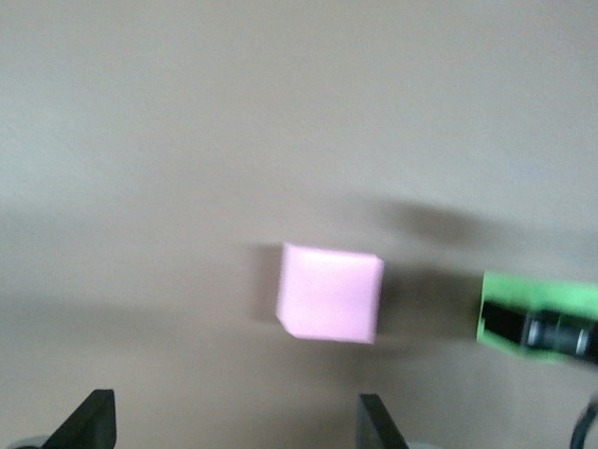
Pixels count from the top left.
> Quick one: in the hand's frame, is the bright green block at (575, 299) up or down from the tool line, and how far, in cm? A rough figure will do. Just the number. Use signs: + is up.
2
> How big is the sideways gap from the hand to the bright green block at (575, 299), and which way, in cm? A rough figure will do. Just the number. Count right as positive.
23
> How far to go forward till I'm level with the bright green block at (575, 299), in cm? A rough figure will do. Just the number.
13
